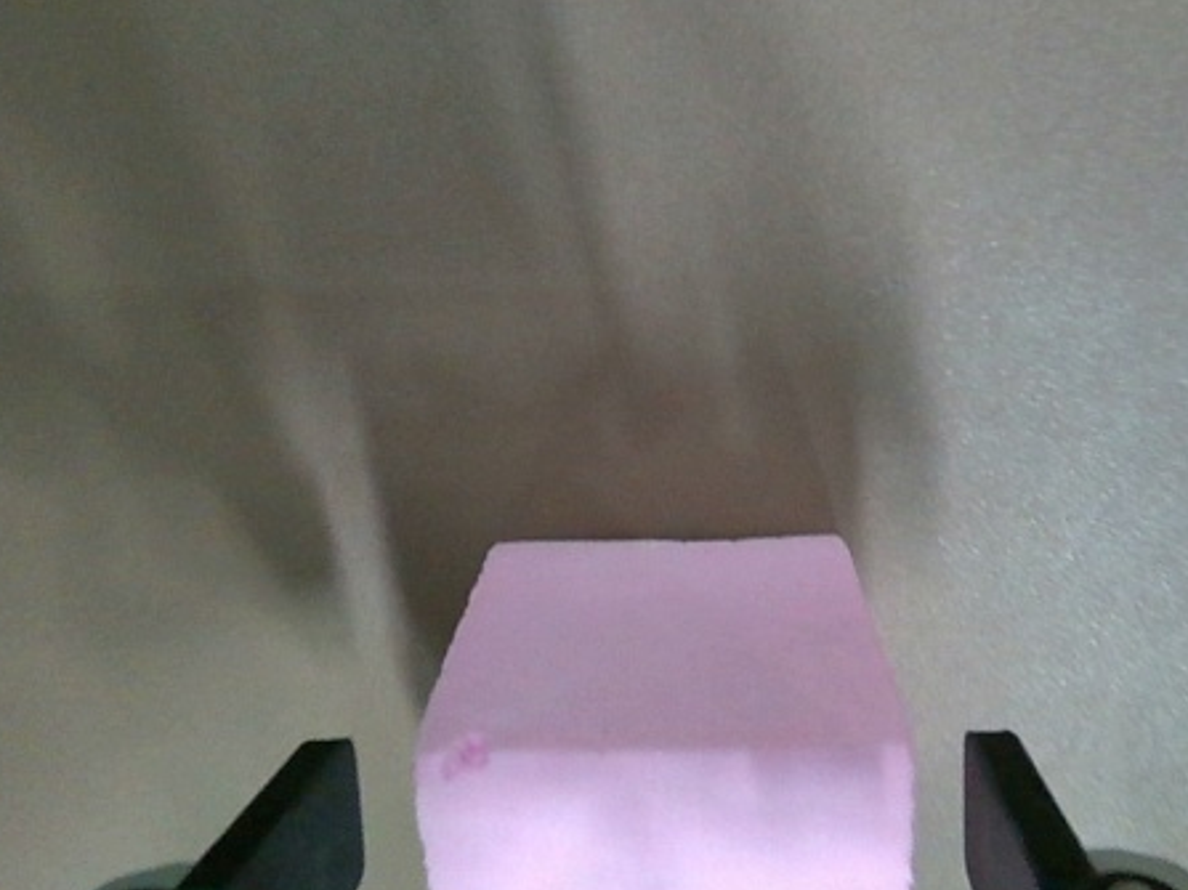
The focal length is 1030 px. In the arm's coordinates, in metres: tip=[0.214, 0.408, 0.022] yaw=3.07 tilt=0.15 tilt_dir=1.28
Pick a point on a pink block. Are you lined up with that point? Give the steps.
Pink block: pixel (665, 793)
Going straight down, the gripper lands at: (663, 747)
Offset right in the image ≈ 0.004 m
Offset up in the image ≈ 0.016 m (measured parallel to the ground, though from here the point appears below the landing spot)
Image right, in the arm's axes = (cos(yaw), sin(yaw)) = (cos(3.07), sin(3.07)) = (-0.997, 0.072)
Image up, in the arm's axes = (-sin(yaw), cos(yaw)) = (-0.072, -0.997)
Move = offset right · image right + offset up · image up = 0.004 · (-0.997, 0.072) + 0.016 · (-0.072, -0.997) = (-0.005, -0.016) m
Target = tip + move = (0.214, 0.408) + (-0.005, -0.016) = (0.209, 0.392) m
Length of the move = √((-0.005)² + (-0.016)²) = 0.017 m
Lined up (within 0.02 m)? 0.017 < 0.02, so yes
